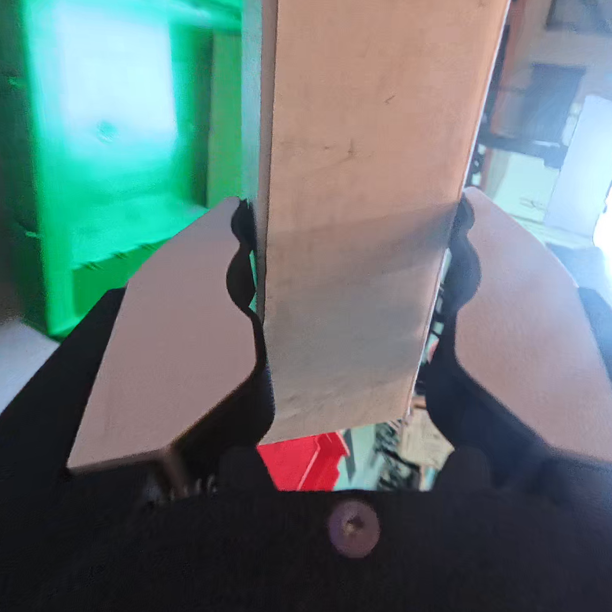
In the depth comparison of the surface at (x=244, y=108) and the surface at (x=366, y=23), the closer one is the surface at (x=366, y=23).
The estimated depth of the surface at (x=526, y=347) from the camera is 7.5 cm.
From the viewpoint of this photo, the surface at (x=293, y=227) is 10.5 cm away.
The distance separating the surface at (x=511, y=401) and the surface at (x=391, y=261) is roughly 5.5 cm.
Between the surface at (x=391, y=261) and the surface at (x=321, y=45), the one more in the foreground is the surface at (x=321, y=45).
From the viewpoint of this photo, the surface at (x=511, y=401) is 6.8 cm away.
Between the surface at (x=366, y=23) and the surface at (x=244, y=108), the distance is 5.5 cm.
The surface at (x=293, y=227) and the surface at (x=321, y=45) sit about 4.2 cm from each other.
